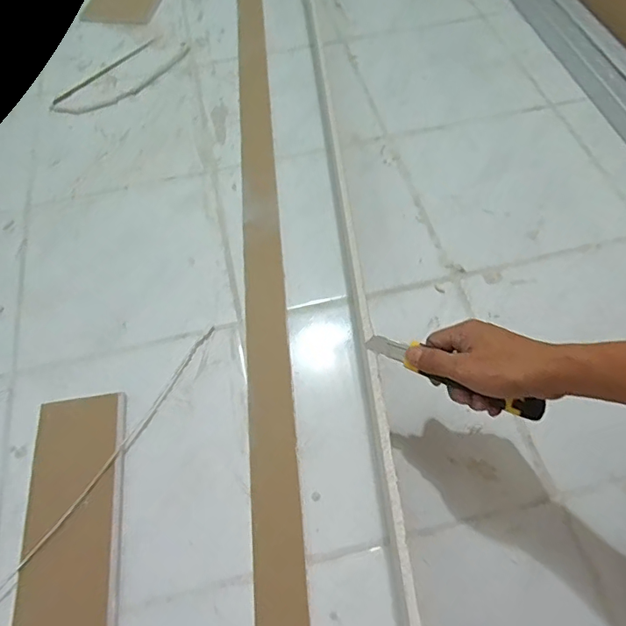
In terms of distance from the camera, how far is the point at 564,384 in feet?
1.34

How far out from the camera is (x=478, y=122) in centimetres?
85.4

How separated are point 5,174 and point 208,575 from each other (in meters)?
0.71

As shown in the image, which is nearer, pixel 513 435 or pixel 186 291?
pixel 513 435

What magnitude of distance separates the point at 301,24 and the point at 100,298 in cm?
69.5

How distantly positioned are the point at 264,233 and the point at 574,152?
0.53m

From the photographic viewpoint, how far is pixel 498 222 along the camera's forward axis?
0.74 meters

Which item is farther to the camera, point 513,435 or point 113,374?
point 113,374

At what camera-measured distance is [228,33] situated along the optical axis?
1.01 meters

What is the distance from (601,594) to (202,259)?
2.042ft

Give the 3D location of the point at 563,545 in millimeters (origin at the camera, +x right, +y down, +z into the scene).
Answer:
(261, 243, 512)

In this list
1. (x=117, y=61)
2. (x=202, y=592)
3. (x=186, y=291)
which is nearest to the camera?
(x=202, y=592)

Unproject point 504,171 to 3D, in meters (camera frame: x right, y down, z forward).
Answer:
(0.307, -0.227, 0.788)

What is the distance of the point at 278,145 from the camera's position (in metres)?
0.81

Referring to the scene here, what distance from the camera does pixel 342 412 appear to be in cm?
59.5

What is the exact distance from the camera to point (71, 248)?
739 millimetres

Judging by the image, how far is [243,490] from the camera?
1.793 ft

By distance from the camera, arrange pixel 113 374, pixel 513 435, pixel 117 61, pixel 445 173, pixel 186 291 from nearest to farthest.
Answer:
pixel 513 435
pixel 113 374
pixel 186 291
pixel 445 173
pixel 117 61

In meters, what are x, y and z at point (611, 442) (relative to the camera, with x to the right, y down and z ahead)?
(0.338, 0.146, 0.556)

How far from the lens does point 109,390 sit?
0.62 meters

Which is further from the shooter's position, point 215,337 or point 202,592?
point 215,337

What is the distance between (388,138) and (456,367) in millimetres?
516

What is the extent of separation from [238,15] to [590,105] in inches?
28.04
